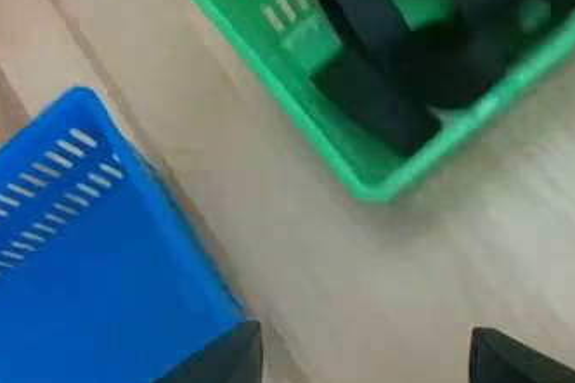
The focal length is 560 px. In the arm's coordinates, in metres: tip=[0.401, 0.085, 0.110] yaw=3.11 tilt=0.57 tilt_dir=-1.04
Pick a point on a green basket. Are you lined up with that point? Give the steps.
Green basket: at (335, 151)
Going straight down, the gripper lands at: (439, 331)
Gap right in the picture ≈ -0.025 m
Gap up in the picture ≈ 0.057 m
Picture right, in the arm's axes = (cos(yaw), sin(yaw)) = (cos(3.11), sin(3.11)) = (-1.000, 0.032)
Picture up, in the arm's axes = (-sin(yaw), cos(yaw)) = (-0.032, -1.000)
Move = gap right × picture right + gap up × picture up = -0.025 × (-1.000, 0.032) + 0.057 × (-0.032, -1.000) = (0.023, -0.058) m
Target = tip + move = (0.401, 0.085) + (0.023, -0.058) = (0.424, 0.027) m
Distance to move = √(0.023² + (-0.058)²) = 0.062 m
Lined up (within 0.02 m)? 0.062 ≥ 0.02, so no
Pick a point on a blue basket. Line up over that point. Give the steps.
Blue basket: at (21, 298)
Going straight down, the gripper lands at: (439, 331)
Gap right in the picture ≈ -0.194 m
Gap up in the picture ≈ 0.013 m
Picture right, in the arm's axes = (cos(yaw), sin(yaw)) = (cos(3.11), sin(3.11)) = (-1.000, 0.032)
Picture up, in the arm's axes = (-sin(yaw), cos(yaw)) = (-0.032, -1.000)
Move = gap right × picture right + gap up × picture up = -0.194 × (-1.000, 0.032) + 0.013 × (-0.032, -1.000) = (0.194, -0.019) m
Target = tip + move = (0.401, 0.085) + (0.194, -0.019) = (0.595, 0.066) m
Distance to move = √(0.194² + (-0.019)²) = 0.195 m
Already lined up (within 0.02 m)? 0.195 ≥ 0.02, so no
